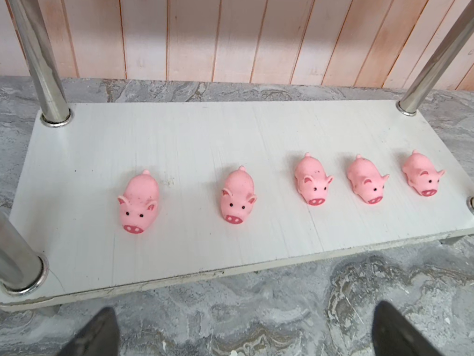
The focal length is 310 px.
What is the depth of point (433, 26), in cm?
55.7
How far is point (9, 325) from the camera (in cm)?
26.8
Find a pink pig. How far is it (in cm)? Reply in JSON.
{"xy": [140, 197], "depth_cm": 26.3}
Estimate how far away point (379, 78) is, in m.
0.611
